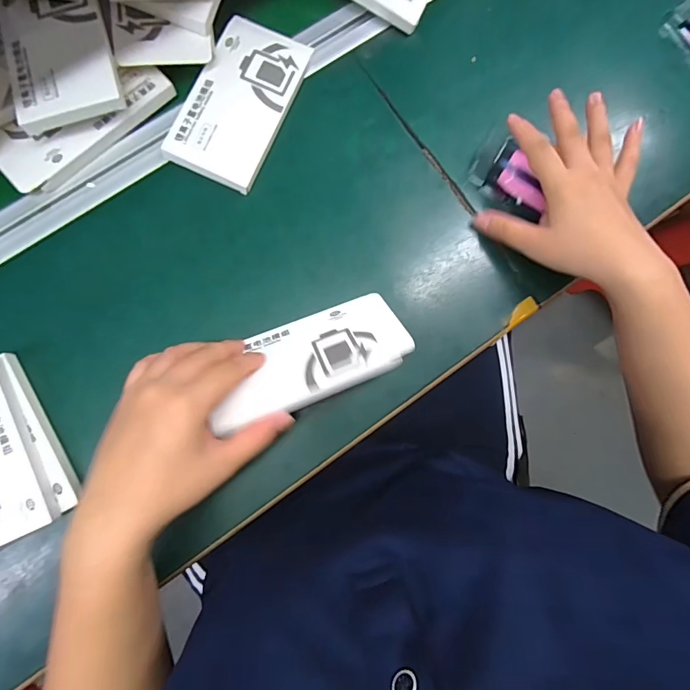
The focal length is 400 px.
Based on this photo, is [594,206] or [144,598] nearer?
[144,598]

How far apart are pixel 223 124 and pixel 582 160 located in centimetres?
30.3

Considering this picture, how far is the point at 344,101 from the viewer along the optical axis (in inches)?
14.94

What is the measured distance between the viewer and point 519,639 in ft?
0.59

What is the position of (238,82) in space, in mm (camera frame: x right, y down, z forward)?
(-95, -233, 357)

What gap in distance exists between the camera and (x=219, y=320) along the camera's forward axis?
0.35 metres

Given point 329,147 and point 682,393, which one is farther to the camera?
point 329,147

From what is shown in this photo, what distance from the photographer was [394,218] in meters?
0.37

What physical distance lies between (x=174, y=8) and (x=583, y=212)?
37.6 centimetres

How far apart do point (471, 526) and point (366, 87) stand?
38.1 centimetres

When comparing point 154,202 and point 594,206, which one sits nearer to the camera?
point 594,206

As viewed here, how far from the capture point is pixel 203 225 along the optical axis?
353 millimetres

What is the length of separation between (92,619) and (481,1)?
1.970 feet

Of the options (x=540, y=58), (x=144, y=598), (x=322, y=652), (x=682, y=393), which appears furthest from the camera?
(x=540, y=58)

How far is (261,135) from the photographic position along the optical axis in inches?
14.10

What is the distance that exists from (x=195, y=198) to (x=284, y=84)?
13.0 cm

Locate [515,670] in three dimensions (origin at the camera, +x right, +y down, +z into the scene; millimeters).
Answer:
(71, 135, 169)

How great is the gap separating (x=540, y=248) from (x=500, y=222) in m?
0.04

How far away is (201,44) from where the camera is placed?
34.7 centimetres

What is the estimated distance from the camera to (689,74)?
1.357ft

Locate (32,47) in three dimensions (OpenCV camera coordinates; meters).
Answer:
(-0.251, -0.239, 0.319)

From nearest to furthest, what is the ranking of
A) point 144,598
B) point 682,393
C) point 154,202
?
point 144,598, point 682,393, point 154,202

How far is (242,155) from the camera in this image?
1.163ft
